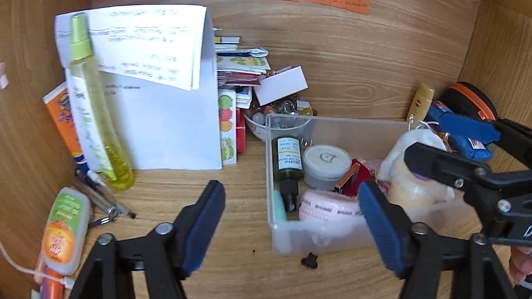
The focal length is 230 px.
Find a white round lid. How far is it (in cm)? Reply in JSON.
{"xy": [325, 161], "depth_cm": 28.2}
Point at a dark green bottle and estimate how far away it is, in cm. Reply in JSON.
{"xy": [289, 161], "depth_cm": 26.3}
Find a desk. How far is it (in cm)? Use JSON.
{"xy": [256, 291], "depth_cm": 16.7}
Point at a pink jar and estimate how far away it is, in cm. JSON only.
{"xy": [325, 210], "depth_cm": 19.4}
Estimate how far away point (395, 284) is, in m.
0.178
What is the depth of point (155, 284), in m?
0.044
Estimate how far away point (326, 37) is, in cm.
35.5
